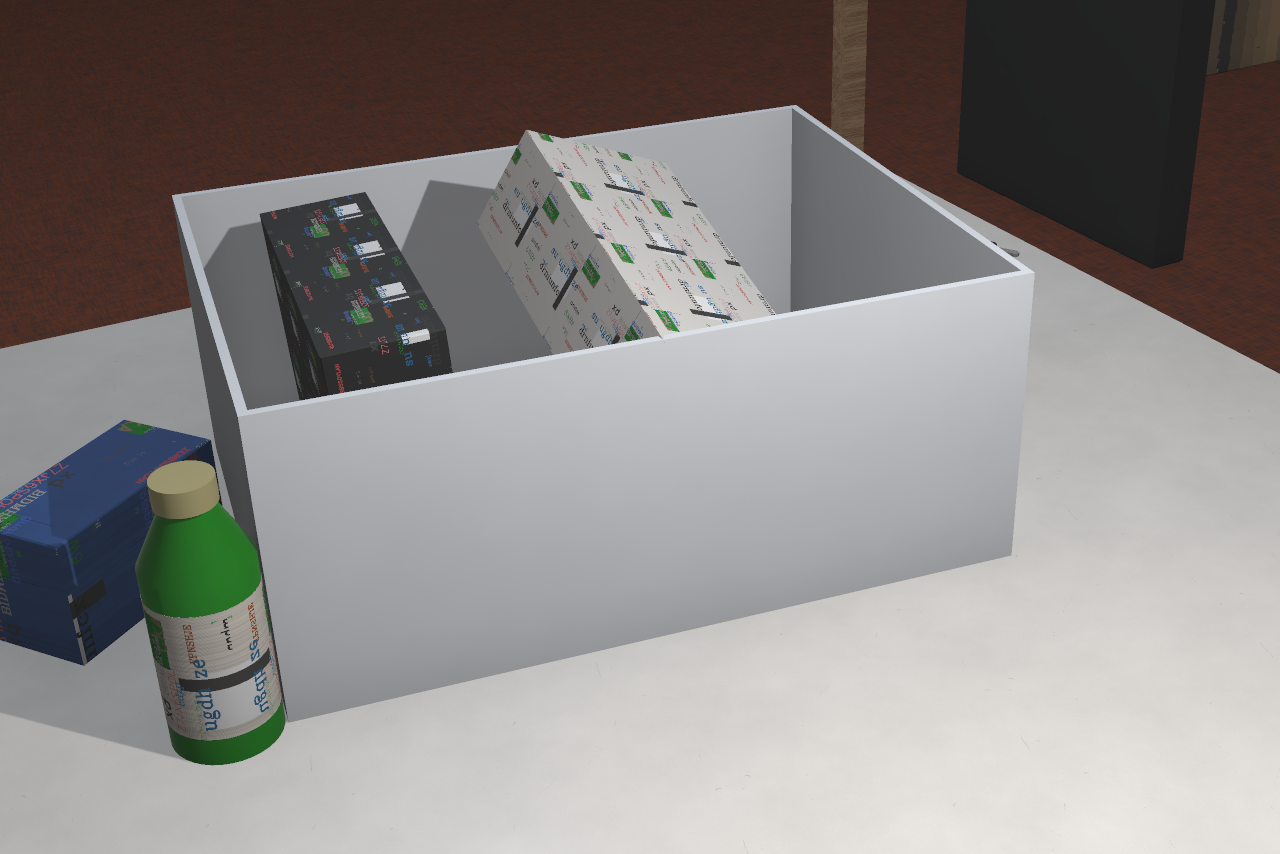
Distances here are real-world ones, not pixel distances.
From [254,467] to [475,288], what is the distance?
34.7 cm

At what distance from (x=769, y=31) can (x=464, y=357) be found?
3.48 meters

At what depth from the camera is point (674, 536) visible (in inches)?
33.97

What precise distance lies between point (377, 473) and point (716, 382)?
169 mm

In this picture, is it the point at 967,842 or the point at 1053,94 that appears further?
the point at 1053,94

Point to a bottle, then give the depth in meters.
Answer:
(207,621), 0.771 meters

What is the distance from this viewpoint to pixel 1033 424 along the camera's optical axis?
3.529 feet

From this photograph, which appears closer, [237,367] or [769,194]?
[237,367]

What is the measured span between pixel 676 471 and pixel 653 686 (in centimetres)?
10.8

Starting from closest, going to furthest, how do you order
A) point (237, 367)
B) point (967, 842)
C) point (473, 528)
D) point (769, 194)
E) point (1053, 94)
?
point (967, 842) < point (473, 528) < point (237, 367) < point (769, 194) < point (1053, 94)

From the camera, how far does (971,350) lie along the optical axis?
2.862 ft

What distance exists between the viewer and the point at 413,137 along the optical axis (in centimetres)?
377.5

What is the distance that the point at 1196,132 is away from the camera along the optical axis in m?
2.91

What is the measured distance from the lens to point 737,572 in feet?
2.91

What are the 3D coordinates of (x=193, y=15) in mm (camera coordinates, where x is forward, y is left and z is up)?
(4769, 1248, 1150)

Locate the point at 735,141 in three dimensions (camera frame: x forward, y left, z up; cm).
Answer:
(110.6, -6.2, 18.5)

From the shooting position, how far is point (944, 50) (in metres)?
4.22

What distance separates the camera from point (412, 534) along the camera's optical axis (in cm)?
81.1
